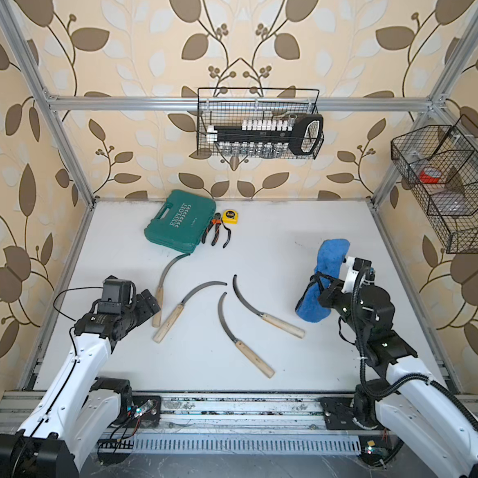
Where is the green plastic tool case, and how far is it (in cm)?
(180, 222), 109.1 cm
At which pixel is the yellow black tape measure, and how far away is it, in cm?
(230, 216), 114.7 cm
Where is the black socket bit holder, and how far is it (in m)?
(303, 134), 0.853 m
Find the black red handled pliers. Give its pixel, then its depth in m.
(217, 221), 1.144 m
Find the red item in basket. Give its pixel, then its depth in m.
(430, 174), 0.822 m
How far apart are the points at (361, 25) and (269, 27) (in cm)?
23.9
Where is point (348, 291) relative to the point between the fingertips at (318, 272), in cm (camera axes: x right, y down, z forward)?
4.1, 3.1, -9.6
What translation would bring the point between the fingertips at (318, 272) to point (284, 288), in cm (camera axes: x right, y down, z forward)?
-5.8, 7.0, 15.0
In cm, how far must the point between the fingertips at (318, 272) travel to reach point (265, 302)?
20.2
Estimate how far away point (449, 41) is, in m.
0.81
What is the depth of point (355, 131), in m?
1.03
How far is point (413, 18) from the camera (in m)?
0.78
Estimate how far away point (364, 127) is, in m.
1.01
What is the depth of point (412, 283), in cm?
104.1
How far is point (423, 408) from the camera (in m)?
0.51
